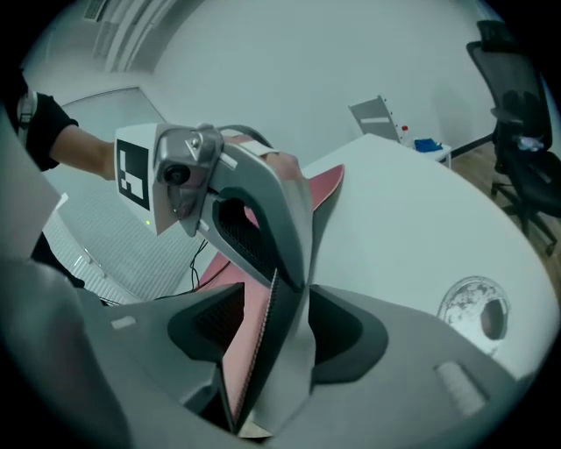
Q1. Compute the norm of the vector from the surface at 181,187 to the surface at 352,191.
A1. 24.3 centimeters

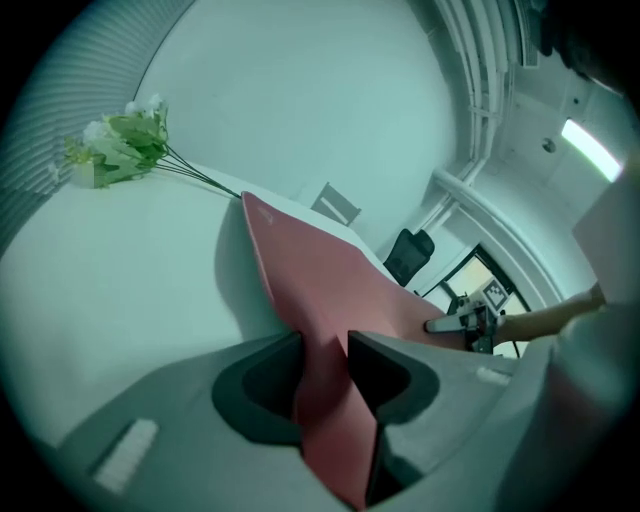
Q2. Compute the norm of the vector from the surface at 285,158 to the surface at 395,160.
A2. 118.1 centimeters

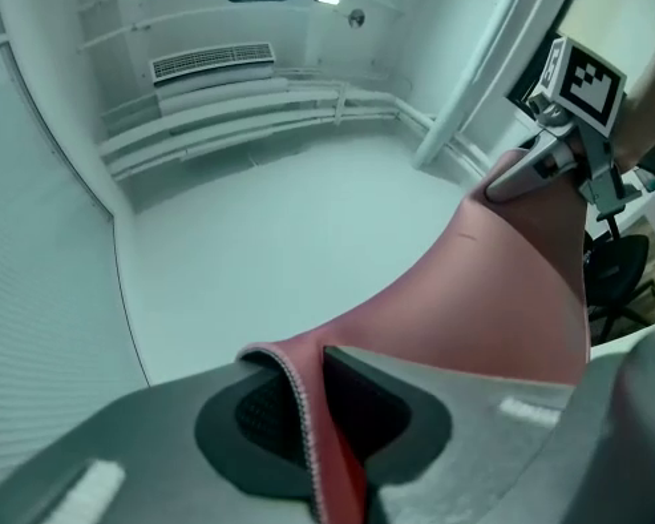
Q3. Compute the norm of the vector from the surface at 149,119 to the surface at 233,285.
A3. 137.2 centimeters

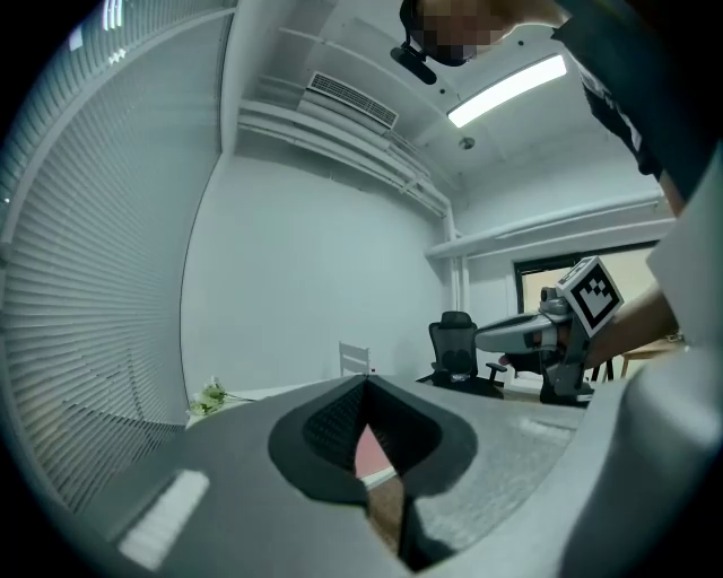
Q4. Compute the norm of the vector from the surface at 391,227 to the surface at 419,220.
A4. 75.5 centimeters

